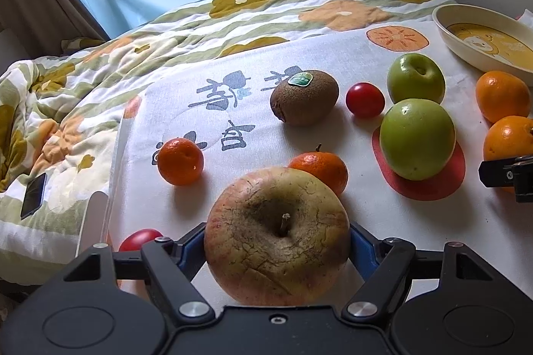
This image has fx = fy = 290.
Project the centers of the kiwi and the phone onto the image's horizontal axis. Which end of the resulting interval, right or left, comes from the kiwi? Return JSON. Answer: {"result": "right"}
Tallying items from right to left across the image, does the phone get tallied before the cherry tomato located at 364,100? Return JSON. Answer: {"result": "no"}
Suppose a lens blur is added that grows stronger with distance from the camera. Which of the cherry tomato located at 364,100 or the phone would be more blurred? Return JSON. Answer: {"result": "the phone"}
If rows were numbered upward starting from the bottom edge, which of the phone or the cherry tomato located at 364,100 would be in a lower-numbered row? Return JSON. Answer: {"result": "the phone"}
